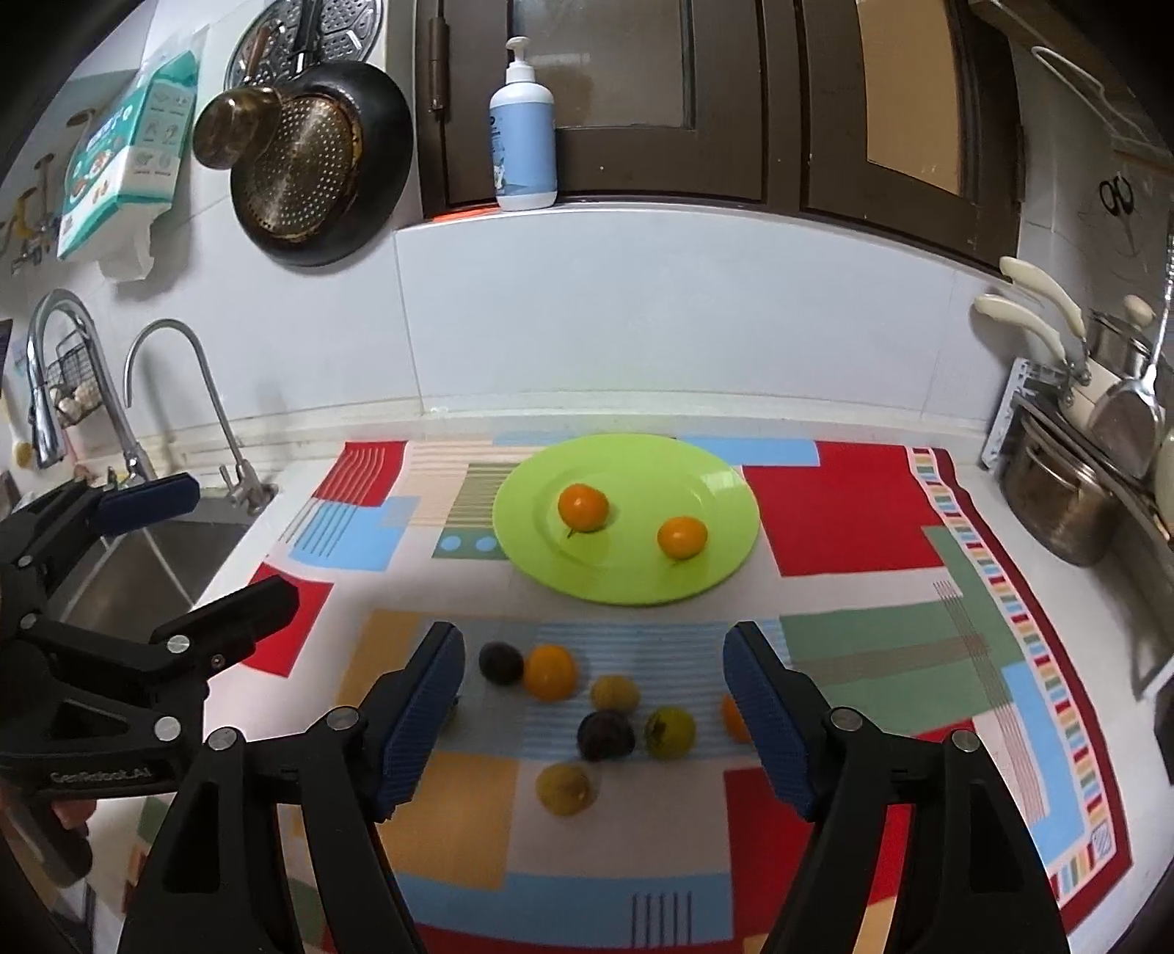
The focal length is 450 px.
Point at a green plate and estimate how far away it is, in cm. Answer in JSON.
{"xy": [650, 478], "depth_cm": 41.4}
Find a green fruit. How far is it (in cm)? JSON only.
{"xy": [670, 730], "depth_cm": 20.9}
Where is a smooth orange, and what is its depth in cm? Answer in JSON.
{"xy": [552, 674], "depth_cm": 23.9}
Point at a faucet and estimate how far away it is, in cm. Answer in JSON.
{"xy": [246, 492], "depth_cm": 41.4}
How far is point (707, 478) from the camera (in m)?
0.402
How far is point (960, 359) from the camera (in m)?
0.383
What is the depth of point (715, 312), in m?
0.392
